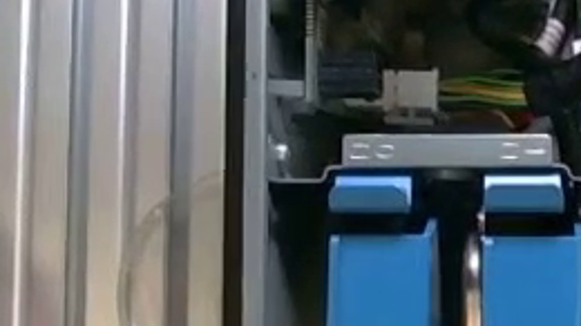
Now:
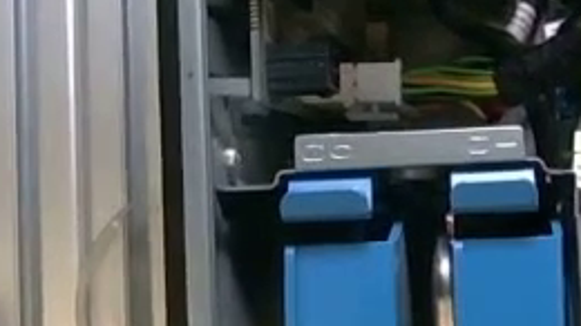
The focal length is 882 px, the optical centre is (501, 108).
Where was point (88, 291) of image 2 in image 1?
[129, 274]
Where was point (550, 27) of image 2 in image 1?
[578, 44]
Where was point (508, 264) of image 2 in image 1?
[533, 261]
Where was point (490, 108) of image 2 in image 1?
[519, 117]
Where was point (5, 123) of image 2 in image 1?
[59, 112]
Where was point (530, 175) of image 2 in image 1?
[557, 180]
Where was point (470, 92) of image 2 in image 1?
[501, 102]
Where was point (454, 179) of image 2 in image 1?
[487, 181]
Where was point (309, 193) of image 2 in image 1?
[354, 187]
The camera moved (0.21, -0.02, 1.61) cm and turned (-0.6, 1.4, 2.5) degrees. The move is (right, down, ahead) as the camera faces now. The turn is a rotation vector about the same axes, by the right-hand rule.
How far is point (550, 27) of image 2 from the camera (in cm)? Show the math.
In image 1: (578, 44)
Lens distortion: small
Without the rotation = (578, 44) rotated by (0.6, -1.4, -2.5) degrees = (553, 32)
Shift in y = 32 - 27 = 5 px, too small to triangulate
Depth by eye ≈ 28.4 cm
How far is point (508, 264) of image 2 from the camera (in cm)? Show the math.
In image 1: (533, 261)
Lens distortion: small
Without the rotation = (533, 261) rotated by (0.6, -1.4, -2.5) degrees = (518, 250)
Shift in y = 250 - 264 = -14 px
Pixels from centre = 250 - 108 = 142 px
Depth = (focal length * move down - pixels from centre * move ahead) / shift = (882 * (-0.02) - 142 * 1.61) / (-14) = (-17.64 - 228.62) / (-14) = -246.26 / (-14) = 17.6 cm
